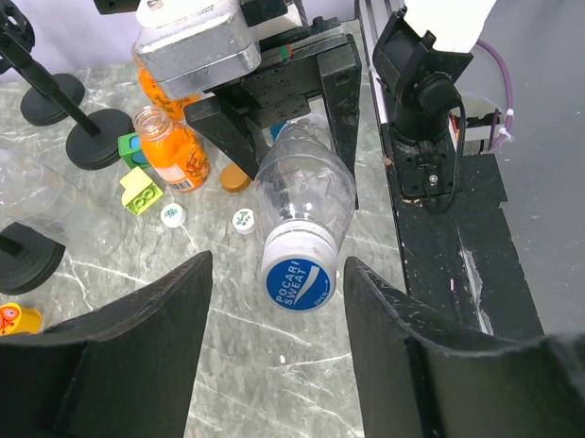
- I need the actual distance from point (x=36, y=196) to point (x=43, y=56), not the on-screen one.
Options: 48 centimeters | 92 centimeters
- 48 centimeters
- Determine the additional camera distance of point (x=43, y=56) over point (x=222, y=179).
Options: 9 centimeters | 44 centimeters | 20 centimeters | 4 centimeters
- 20 centimeters
- distance from camera to point (x=387, y=180)?
Options: 95 centimeters | 45 centimeters | 10 centimeters | 22 centimeters
- 45 centimeters
- How far away does point (x=128, y=362) sit from the point where this was shot?
Options: 14 centimeters | 7 centimeters
- 7 centimeters
- How much distance separates the camera from point (x=305, y=345)?
Options: 68 centimeters | 38 centimeters
- 38 centimeters
- What's the as-the-crow-flies distance from point (x=305, y=345) to point (x=146, y=378)?
Options: 9 centimeters | 17 centimeters | 32 centimeters | 5 centimeters
- 32 centimeters
